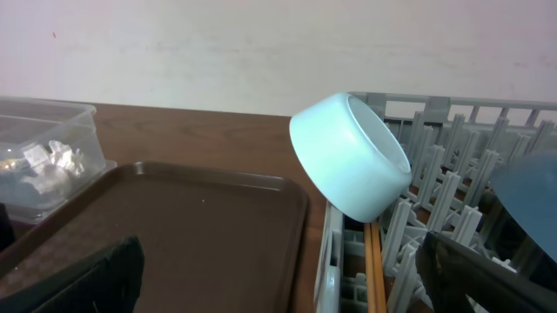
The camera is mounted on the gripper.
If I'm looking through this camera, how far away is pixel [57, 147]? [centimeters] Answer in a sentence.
Pixel [57, 147] lies at roughly 35.2 cm from the camera.
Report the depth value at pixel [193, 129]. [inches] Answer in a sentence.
Looking through the camera, pixel [193, 129] is about 22.7 in away.
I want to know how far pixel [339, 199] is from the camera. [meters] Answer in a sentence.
The range from the camera to pixel [339, 199] is 0.206 m.
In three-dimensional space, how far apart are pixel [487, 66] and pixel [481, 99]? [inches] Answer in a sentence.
Pixel [481, 99] lies at a distance from pixel [487, 66] of about 5.8 in.
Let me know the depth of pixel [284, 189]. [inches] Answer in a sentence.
Looking through the camera, pixel [284, 189] is about 15.3 in away.
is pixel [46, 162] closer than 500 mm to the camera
Yep.
